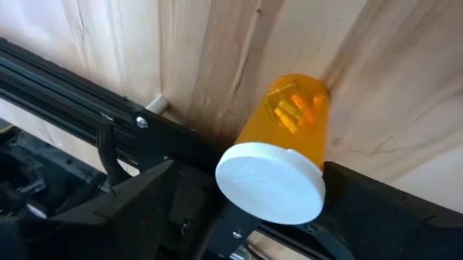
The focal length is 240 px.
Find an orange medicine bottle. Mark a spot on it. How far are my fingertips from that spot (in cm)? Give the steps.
Where the fingertips would meet: at (254, 172), depth ≈ 11.0 cm
Orange medicine bottle: at (269, 174), depth ≈ 9.1 cm
Ahead = object depth − fingertip depth = 9.1 − 11.0 = -1.9 cm
Right of the fingertips ≈ 0.4 cm
Down from the fingertips ≈ -0.3 cm
Straight-line distance = √(ahead² + right² + down²) = √((-1.9)² + 0.4² + (-0.3)²) = 2.0 cm
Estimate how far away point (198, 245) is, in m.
0.147
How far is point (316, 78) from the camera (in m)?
0.137
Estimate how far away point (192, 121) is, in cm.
20.3
